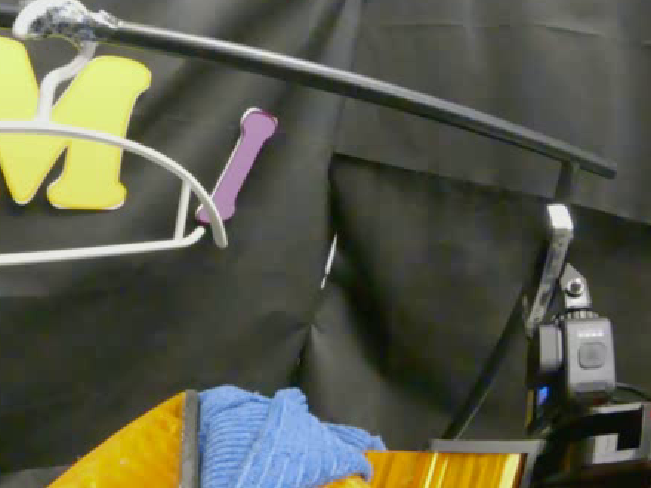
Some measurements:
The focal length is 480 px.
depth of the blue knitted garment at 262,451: 10 cm
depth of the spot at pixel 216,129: 79 cm
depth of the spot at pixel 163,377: 93 cm
